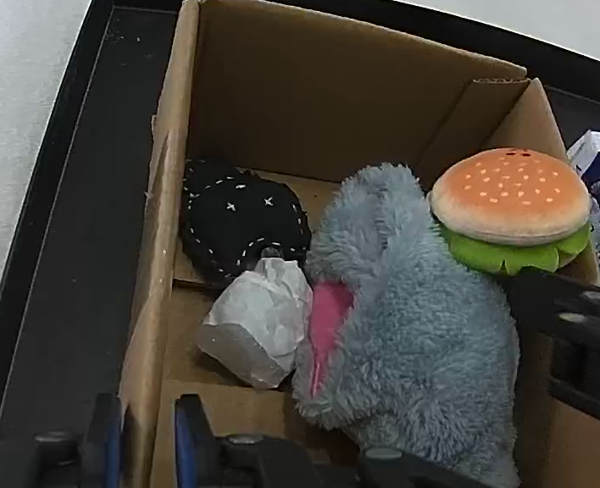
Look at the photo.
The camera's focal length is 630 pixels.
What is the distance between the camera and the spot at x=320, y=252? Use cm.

Estimated at 21.1 cm.

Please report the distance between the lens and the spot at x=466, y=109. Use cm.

It's 24.7 cm away.

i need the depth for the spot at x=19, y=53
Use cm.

30.0 cm, roughly.

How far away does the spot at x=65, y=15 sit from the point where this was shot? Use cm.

Estimated at 32.5 cm.

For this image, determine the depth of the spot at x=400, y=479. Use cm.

9.0 cm or so.

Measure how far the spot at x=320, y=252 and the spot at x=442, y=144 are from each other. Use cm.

It comes to 8.6 cm.

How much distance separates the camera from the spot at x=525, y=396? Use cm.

20.7 cm or so.

